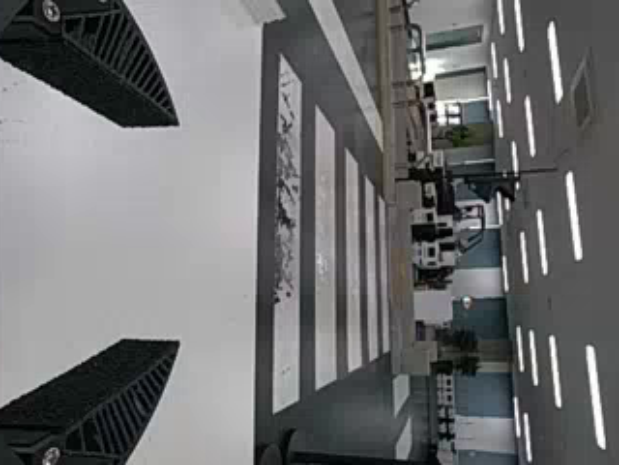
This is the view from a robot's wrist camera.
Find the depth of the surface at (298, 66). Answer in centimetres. Looking through the camera, the surface at (298, 66) is about 311 centimetres away.
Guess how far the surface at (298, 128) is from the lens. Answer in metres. Measured from the camera, the surface at (298, 128) is 3.03 metres away.
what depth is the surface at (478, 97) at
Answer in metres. Looking through the camera, the surface at (478, 97) is about 13.43 metres away.
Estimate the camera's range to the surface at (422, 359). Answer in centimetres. The surface at (422, 359) has a depth from the camera of 635 centimetres.
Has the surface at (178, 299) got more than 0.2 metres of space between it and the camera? Yep.
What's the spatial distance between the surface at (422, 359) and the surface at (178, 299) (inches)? The vector from the surface at (422, 359) to the surface at (178, 299) has a length of 254 inches.
